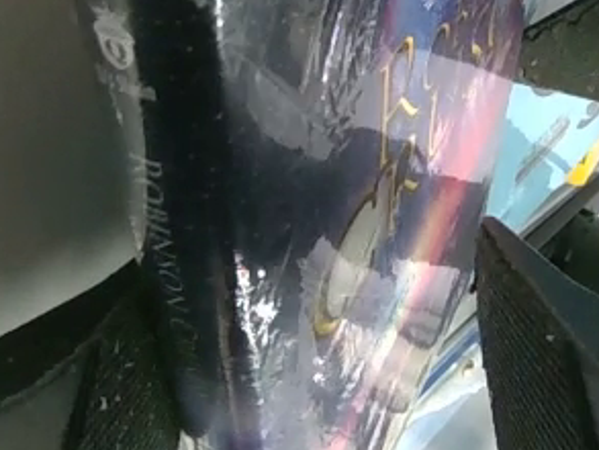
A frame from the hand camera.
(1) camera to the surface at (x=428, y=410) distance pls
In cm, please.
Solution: 42.2 cm
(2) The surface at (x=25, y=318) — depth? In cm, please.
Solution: 13.5 cm
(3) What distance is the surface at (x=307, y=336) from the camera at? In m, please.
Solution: 0.130 m
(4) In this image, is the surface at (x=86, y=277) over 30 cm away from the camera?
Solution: No
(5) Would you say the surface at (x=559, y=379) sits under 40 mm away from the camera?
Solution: No
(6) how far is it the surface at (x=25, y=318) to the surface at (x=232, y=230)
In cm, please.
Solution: 6.1 cm
